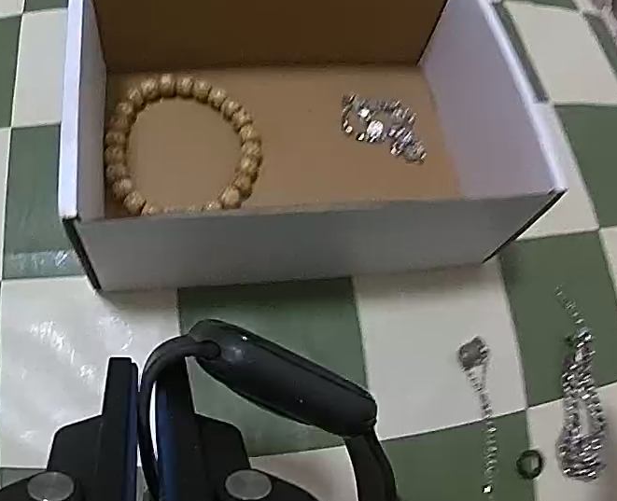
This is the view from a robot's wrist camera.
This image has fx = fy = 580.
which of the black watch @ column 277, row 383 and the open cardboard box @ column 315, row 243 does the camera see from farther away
the open cardboard box

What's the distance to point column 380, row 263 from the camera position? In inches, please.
9.5 inches

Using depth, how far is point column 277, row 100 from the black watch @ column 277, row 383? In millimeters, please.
201 millimeters

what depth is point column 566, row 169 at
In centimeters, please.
30.5 centimeters

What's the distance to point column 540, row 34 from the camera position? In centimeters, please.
34.6 centimeters

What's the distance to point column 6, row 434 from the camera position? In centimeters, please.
19.7 centimeters

